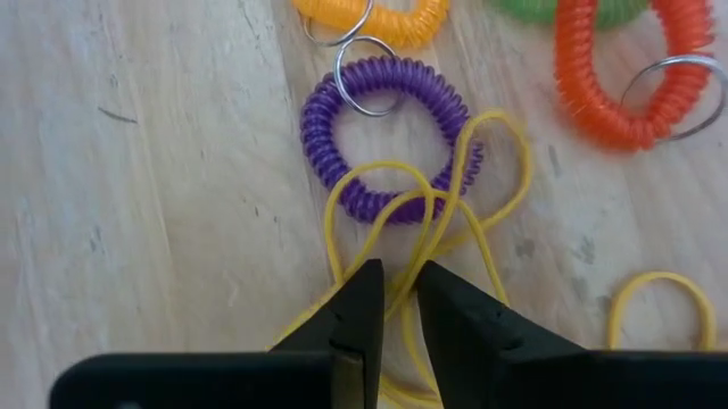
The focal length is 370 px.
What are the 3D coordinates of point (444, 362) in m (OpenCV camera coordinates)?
(0.017, 0.035, 0.083)

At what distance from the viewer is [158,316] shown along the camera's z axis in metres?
0.114

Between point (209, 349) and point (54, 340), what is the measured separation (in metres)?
0.049

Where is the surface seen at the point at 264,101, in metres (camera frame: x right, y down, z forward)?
(-0.032, -0.034, 0.115)

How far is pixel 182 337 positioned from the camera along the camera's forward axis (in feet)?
0.371

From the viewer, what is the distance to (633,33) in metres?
0.112

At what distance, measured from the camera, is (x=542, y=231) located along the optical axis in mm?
112

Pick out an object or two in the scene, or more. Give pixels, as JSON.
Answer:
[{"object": "purple ring", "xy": [330, 135]}, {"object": "rubber bands", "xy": [418, 267]}]

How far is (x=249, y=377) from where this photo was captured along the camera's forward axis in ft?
0.114

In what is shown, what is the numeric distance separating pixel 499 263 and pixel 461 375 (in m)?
0.047

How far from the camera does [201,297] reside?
11.4 cm

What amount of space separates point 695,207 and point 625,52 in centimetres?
5.2

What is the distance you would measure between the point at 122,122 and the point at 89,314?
0.061 metres

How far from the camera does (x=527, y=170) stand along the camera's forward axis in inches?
4.38

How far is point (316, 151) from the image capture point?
0.359 feet
